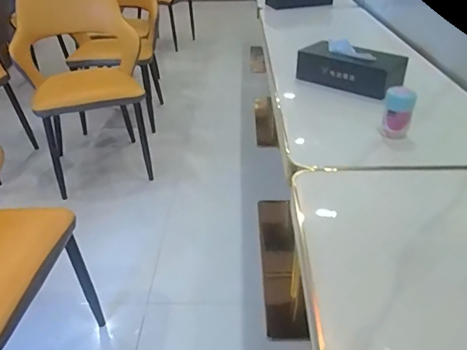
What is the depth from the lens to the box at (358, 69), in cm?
91.0
